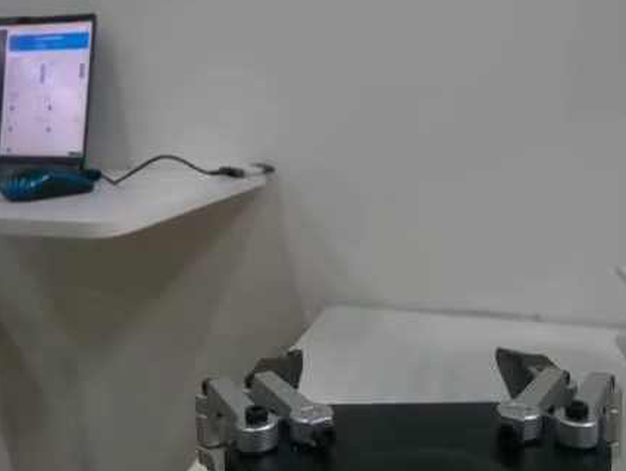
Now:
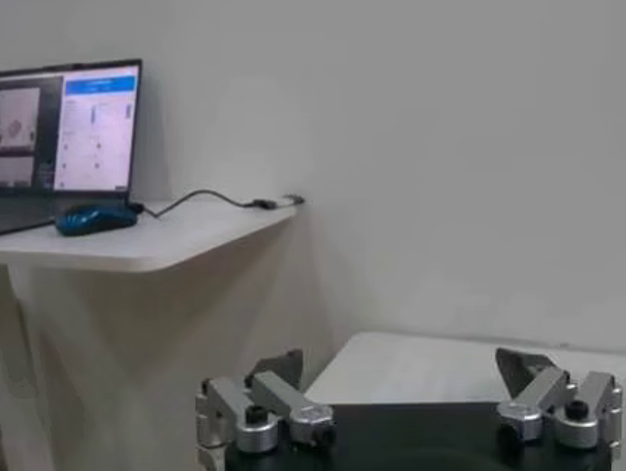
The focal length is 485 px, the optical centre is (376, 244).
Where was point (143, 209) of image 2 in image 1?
[100, 176]
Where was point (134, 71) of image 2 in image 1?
[87, 27]
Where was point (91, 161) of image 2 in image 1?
[42, 124]
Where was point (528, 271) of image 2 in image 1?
[502, 242]
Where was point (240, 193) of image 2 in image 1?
[205, 159]
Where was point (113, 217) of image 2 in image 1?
[67, 180]
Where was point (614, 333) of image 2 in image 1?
[585, 304]
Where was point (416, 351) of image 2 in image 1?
[389, 323]
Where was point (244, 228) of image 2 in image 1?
[211, 196]
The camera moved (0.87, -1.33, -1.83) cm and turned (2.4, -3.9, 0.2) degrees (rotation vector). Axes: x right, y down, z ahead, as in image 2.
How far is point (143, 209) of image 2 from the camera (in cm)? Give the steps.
Same point in image 1: (100, 176)
Lens distortion: small
Corrected for the turn = (100, 176) rotated by (-2.4, 3.9, -0.2) degrees = (143, 199)
Parallax in y = 199 − 209 = -10 px
Pixels from centre = 199 − 244 = -45 px
Depth = (focal length × move down − pixels from centre × move ahead) ÷ parallax = (485 × (-1.33) − (-45) × (-1.83)) ÷ (-10) = (-645.05 − 82.35) ÷ (-10) = -727.4 ÷ (-10) = 72.7 cm
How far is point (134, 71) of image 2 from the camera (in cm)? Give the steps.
Same point in image 1: (87, 27)
Lens distortion: small
Corrected for the turn = (87, 27) rotated by (-2.4, 3.9, -0.2) degrees = (134, 59)
Parallax in y = 59 − 71 = -12 px
Pixels from centre = 59 − 244 = -185 px
Depth = (focal length × move down − pixels from centre × move ahead) ÷ parallax = (485 × (-1.33) − (-185) × (-1.83)) ÷ (-12) = (-645.05 − 338.55) ÷ (-12) = -983.6 ÷ (-12) = 82.0 cm
